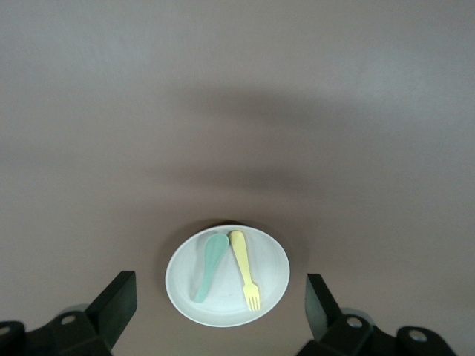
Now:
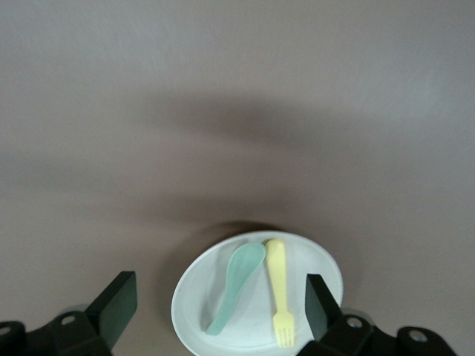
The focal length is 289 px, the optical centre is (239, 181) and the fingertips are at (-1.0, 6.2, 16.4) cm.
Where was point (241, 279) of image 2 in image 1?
[214, 260]
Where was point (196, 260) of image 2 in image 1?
[179, 247]
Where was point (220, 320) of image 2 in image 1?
[202, 291]
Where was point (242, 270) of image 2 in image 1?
[214, 253]
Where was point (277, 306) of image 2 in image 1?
[244, 280]
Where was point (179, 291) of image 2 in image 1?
[170, 270]
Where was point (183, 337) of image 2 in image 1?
[177, 305]
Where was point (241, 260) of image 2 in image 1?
[213, 246]
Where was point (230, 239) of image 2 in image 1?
[203, 231]
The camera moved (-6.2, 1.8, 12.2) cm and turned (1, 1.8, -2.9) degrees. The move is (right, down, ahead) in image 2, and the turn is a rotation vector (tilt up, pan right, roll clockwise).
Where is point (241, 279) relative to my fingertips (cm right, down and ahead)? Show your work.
In image 1: (214, 260)
Lens distortion: small
With the camera's turn undone = (214, 260) rotated by (-1, -1.8, 2.9) degrees = (201, 264)
Shift in x = 201 − 241 = -40 px
Pixels from centre = 201 − 239 = -38 px
Depth = (focal length × move right − pixels from centre × move ahead) / shift = (289 × (-6.2) − (-38) × 12.2) / (-40) = (-1791.8 − (-463.6)) / (-40) = -1328.2 / (-40) = 33.2 cm
Right of the camera = (x − centre x) × depth / focal length = (241 − 239) × 33.2 / 289 = 0.2 cm
Down from the camera = (y − centre y) × depth / focal length = (279 − 181) × 33.2 / 289 = 11.3 cm
Offset = (right, down, depth) − fingertips = (0.2, 11.3, 33.2) − (-1.0, 6.2, 16.4) = (1.2, 5.1, 16.8) cm
Between the fingers? no
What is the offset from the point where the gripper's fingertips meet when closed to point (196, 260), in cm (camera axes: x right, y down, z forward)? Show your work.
In image 1: (179, 247)
Lens distortion: small
With the camera's turn undone = (179, 247) rotated by (-1, -1.8, 2.9) degrees = (166, 249)
Shift in x = 166 − 196 = -30 px
Pixels from centre = 166 − 239 = -73 px
Depth = (focal length × move right − pixels from centre × move ahead) / shift = (289 × (-6.2) − (-73) × 12.2) / (-30) = (-1791.8 − (-890.6)) / (-30) = -901.2 / (-30) = 30.0 cm
Right of the camera = (x − centre x) × depth / focal length = (196 − 239) × 30.0 / 289 = -4.5 cm
Down from the camera = (y − centre y) × depth / focal length = (260 − 181) × 30.0 / 289 = 8.2 cm
Offset = (right, down, depth) − fingertips = (-4.5, 8.2, 30.0) − (-1.0, 6.2, 16.4) = (-3.5, 2.0, 13.6) cm
Between the fingers? no
